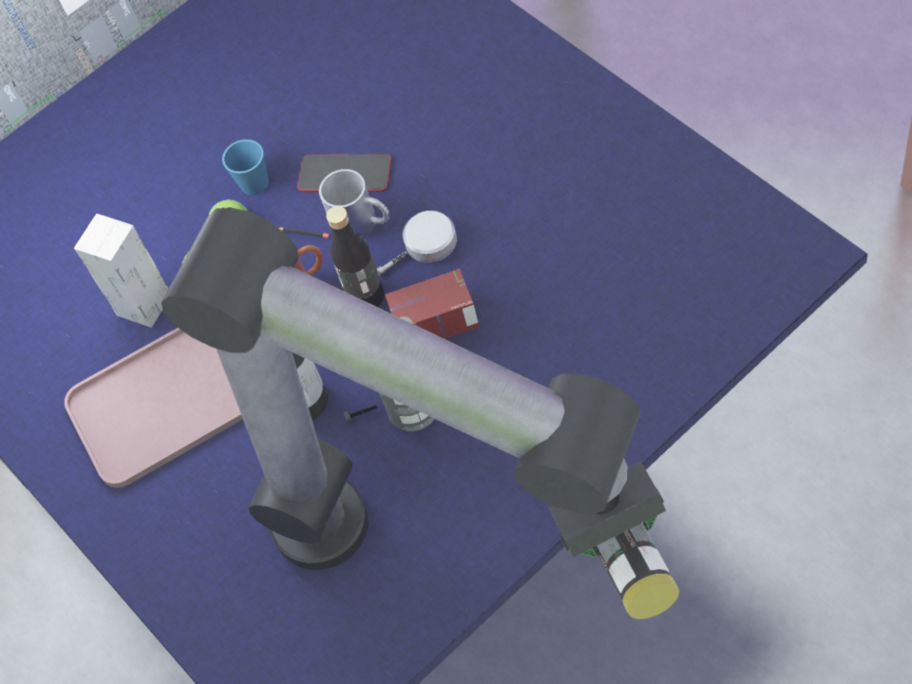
Straight-line distance, point (124, 422) to the bottle at (353, 259): 0.45 m.
From the cup at (247, 165) to the box at (436, 305) it is 0.48 m.
Measured in 3D, the distance from point (137, 360) to point (294, 357) is 0.38 m.
Measured from the camera, the bottle at (353, 259) is 2.40 m away.
Seen from the camera, the box at (436, 305) lies at a depth of 2.42 m.
Along the camera's viewing axis, point (124, 422) is 2.48 m out.
